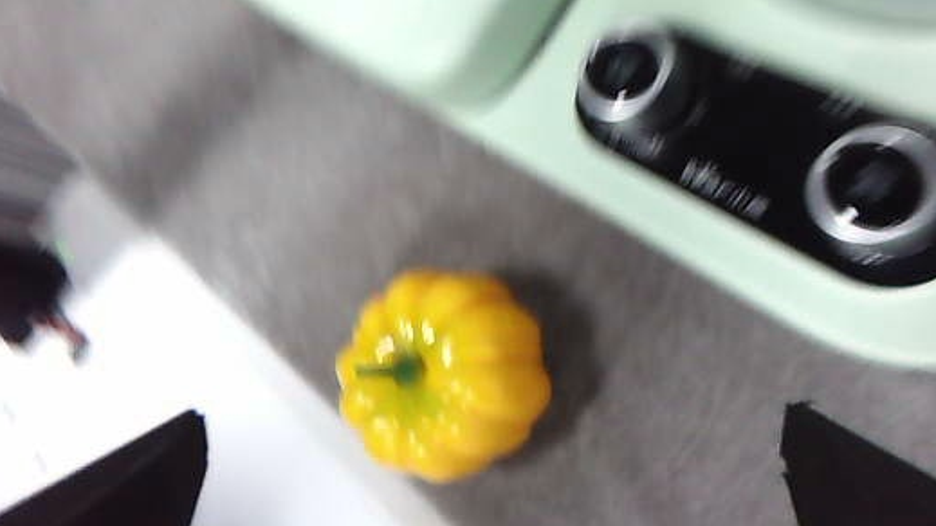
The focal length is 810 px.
How far are the tips of the gripper jaws from the pumpkin? A rough figure will do. Answer: 0.18 m
